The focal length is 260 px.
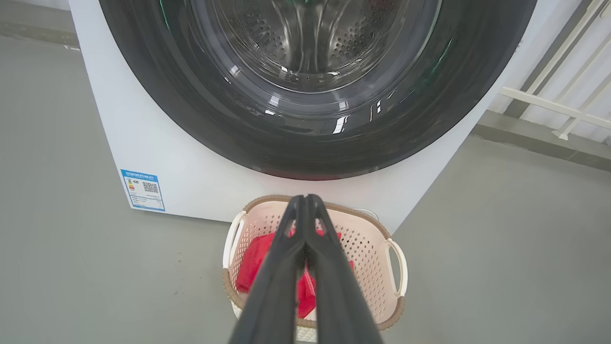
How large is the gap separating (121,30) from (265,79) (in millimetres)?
192

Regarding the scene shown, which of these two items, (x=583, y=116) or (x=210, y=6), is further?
(x=583, y=116)

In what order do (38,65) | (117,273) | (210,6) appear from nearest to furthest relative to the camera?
1. (210,6)
2. (117,273)
3. (38,65)

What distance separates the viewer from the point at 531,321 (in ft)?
1.90

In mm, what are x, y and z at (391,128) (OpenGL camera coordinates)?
(128, 64, -383)

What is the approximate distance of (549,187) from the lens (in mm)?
1069

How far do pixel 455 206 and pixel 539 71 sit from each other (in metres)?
1.07

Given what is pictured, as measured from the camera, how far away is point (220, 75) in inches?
14.32

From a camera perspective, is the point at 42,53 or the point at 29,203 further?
the point at 42,53

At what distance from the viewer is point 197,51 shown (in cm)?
33.8

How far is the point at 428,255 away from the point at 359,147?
0.43m

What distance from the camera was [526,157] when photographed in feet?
4.06

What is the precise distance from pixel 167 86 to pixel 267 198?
0.870 feet

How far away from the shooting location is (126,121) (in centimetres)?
41.5

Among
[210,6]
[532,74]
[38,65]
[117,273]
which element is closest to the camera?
[210,6]

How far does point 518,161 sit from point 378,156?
1.18 meters

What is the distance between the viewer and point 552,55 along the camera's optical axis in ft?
4.02

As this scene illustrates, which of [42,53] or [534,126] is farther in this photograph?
[534,126]

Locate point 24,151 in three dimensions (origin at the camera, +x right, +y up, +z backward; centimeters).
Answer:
(-72.7, 5.2, -63.2)

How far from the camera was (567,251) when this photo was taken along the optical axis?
790 millimetres

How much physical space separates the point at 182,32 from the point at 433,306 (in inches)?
26.88

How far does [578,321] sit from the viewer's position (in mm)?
601

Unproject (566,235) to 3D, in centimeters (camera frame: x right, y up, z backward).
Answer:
(88.1, -21.5, -84.6)
